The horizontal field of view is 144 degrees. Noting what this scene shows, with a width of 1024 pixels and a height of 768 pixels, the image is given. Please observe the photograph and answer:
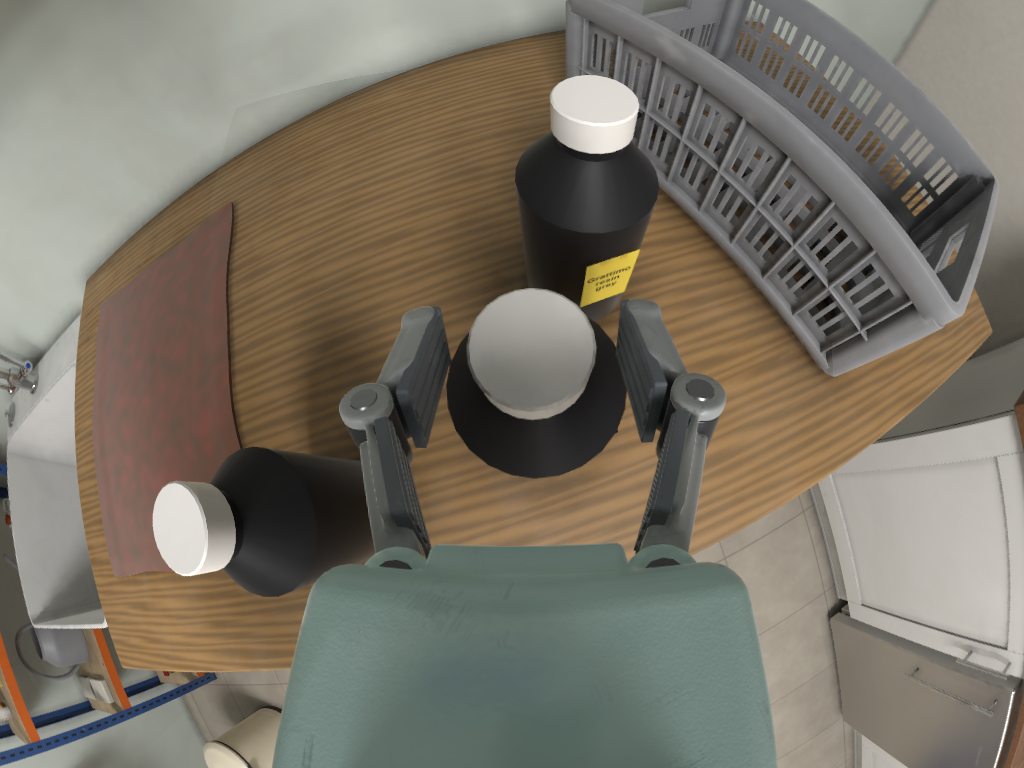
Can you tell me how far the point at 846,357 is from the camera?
25.9 cm

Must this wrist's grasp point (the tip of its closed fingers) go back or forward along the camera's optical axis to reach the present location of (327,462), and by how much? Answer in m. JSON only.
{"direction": "forward", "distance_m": 0.099}

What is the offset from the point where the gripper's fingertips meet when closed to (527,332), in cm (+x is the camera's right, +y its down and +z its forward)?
(-0.2, -0.5, -0.5)

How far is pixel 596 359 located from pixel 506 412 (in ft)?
0.158

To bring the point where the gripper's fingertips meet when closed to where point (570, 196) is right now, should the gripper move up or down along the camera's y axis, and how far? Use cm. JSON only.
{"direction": "up", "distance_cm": 8.4}

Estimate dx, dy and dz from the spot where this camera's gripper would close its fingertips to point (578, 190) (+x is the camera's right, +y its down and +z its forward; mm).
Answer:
(27, -86, 53)

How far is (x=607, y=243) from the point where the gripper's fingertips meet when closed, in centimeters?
11.1

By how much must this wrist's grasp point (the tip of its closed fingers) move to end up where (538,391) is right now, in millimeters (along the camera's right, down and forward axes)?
(2, 14, -10)

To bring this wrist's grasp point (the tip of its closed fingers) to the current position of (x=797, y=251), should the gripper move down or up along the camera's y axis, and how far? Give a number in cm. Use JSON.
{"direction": "up", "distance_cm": 9.1}

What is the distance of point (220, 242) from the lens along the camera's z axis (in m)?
0.399

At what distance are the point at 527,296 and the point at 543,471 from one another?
78mm

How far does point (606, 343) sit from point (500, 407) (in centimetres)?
7.0

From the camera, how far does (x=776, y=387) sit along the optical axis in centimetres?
31.0

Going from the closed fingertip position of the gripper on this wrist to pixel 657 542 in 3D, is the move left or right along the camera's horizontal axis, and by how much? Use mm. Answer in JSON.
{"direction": "right", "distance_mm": 23}

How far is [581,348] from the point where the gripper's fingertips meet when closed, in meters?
0.017

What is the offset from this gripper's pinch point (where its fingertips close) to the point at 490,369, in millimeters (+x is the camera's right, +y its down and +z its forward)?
(-13, 7, -7)

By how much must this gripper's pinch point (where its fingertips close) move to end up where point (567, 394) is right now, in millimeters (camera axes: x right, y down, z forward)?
(10, 15, -11)

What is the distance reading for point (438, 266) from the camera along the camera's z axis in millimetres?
362

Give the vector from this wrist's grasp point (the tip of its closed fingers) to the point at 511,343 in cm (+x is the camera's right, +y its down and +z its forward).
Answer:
(-0.7, -0.1, -0.6)

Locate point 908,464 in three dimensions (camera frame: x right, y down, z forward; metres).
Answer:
(0.864, 0.175, 0.578)
